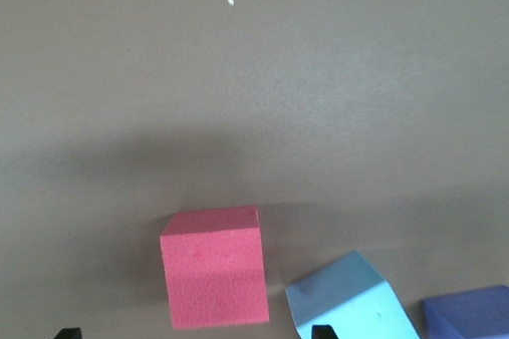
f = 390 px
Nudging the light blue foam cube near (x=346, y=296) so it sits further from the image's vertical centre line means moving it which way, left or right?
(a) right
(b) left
(a)
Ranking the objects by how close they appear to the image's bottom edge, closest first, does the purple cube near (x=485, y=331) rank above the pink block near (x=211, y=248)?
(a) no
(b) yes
(b)
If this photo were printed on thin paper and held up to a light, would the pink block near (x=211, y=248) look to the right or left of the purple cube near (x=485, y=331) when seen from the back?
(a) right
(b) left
(a)
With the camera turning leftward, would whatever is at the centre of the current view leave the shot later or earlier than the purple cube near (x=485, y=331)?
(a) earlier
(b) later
(b)
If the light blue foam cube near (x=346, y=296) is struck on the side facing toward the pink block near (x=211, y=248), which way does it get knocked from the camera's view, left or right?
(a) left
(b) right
(b)
